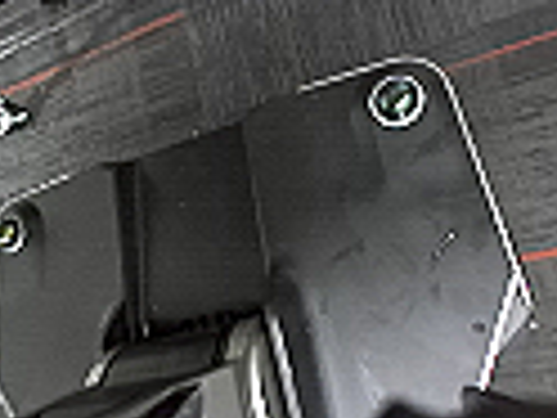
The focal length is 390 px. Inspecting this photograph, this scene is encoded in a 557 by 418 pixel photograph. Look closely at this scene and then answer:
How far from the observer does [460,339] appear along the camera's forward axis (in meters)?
0.37

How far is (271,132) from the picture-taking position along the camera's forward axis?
0.47 meters

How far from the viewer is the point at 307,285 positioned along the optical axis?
41.2 cm

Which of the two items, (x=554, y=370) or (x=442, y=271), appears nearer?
(x=442, y=271)

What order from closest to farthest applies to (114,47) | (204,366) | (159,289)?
1. (204,366)
2. (159,289)
3. (114,47)

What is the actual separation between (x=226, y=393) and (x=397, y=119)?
1.017ft

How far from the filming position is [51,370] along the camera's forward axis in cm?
49.3

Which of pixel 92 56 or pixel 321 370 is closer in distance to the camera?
pixel 321 370

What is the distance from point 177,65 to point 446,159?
632 millimetres

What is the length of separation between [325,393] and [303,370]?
32mm

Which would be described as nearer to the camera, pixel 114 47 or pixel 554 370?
pixel 554 370

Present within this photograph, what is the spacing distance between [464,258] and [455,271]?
15 mm

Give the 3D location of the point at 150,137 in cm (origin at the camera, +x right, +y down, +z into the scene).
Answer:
(-27.3, -15.3, 83.3)

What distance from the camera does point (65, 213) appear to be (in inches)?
21.23

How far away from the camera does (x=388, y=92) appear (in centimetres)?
41.3

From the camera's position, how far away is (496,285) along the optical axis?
0.36 meters

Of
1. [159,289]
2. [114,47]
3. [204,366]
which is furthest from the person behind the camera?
[114,47]

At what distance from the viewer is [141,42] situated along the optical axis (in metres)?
0.86

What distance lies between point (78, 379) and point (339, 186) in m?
0.39

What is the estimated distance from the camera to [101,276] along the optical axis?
500 millimetres

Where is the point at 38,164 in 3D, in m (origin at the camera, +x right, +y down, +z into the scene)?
(-0.566, -0.106, 0.913)

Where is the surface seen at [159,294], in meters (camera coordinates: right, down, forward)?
(-0.152, 0.109, 0.498)

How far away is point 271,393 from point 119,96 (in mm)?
740
